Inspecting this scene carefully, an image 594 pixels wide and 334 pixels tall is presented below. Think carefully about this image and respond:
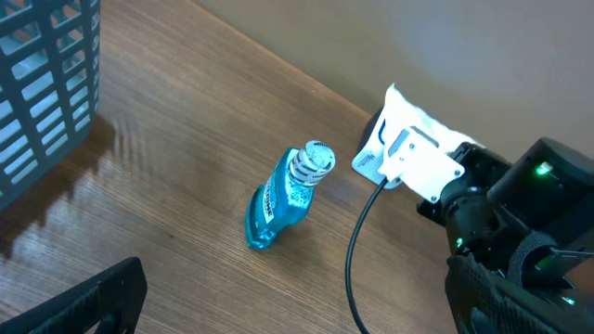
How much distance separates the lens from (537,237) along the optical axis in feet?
0.70

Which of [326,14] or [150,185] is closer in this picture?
[150,185]

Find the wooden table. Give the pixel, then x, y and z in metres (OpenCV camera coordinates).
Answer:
[167, 121], at (-0.179, -0.064, 0.413)

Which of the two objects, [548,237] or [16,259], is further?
[16,259]

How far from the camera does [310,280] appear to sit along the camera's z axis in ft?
1.26

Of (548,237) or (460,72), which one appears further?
(460,72)

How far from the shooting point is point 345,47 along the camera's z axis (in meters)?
0.53

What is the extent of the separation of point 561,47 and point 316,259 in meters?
0.45

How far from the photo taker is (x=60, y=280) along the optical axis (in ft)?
0.94

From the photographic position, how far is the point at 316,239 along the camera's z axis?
0.42 meters

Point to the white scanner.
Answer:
[407,162]

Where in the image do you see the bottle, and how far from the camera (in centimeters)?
(282,200), 28.4 centimeters

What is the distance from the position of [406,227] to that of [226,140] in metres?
0.32

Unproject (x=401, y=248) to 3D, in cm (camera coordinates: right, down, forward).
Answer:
(16.2, 12.6, 46.9)

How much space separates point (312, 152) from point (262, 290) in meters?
0.19

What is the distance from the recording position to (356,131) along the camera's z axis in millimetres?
559

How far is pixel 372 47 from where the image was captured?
20.19 inches

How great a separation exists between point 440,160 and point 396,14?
0.874 feet

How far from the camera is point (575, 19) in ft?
1.29

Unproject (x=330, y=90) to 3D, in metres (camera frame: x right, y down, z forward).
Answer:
(0.065, -0.150, 0.585)
